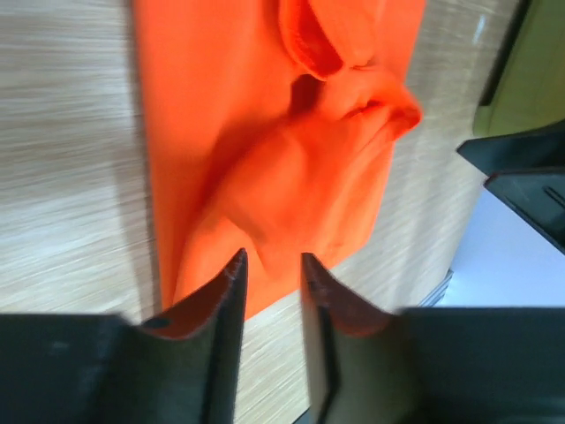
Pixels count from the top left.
Q: Depth to the orange t-shirt at (279,105), please. Measure in millimetres. No need to be exact. Answer in JSON.
A: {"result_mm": 205}
Q: what's the side-to-side gap from the fingers to the orange t-shirt at (279,105)
Measure in millimetres. No need to be exact. Answer in JSON. Positive means right.
A: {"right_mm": 2}
